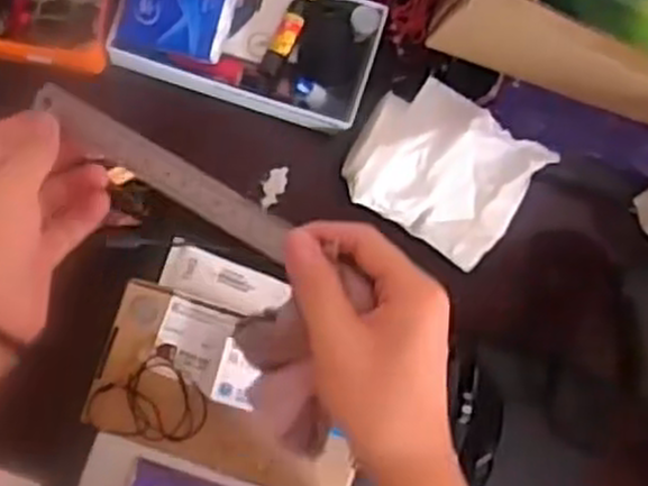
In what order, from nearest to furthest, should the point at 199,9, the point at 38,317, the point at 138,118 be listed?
the point at 38,317 → the point at 199,9 → the point at 138,118

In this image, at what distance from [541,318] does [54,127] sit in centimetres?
43.5

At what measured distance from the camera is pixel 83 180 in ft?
1.47

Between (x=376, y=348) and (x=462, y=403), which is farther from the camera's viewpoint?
(x=462, y=403)

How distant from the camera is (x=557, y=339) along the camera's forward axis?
2.336ft

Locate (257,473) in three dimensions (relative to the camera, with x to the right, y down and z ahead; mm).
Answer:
(-49, 165, 636)

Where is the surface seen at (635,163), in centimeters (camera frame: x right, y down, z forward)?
(22.8, -6.1, 68.7)

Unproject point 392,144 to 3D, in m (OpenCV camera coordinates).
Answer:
(0.048, -0.073, 0.651)

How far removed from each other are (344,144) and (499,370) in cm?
21.2

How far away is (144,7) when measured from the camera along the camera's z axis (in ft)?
1.97

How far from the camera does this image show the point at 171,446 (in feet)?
2.06

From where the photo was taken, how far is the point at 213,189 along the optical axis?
44.4cm

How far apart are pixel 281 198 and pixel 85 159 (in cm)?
26.3

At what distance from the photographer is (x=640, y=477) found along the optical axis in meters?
0.75

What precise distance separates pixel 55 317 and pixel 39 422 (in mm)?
95

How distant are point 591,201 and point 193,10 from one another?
387 millimetres

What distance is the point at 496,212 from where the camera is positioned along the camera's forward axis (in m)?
0.66

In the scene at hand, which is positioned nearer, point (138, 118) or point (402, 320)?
point (402, 320)

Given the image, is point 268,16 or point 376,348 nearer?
point 376,348

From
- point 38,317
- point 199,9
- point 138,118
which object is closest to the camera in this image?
point 38,317

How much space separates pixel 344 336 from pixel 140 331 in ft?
0.83

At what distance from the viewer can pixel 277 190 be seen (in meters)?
0.69

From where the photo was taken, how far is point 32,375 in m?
0.75
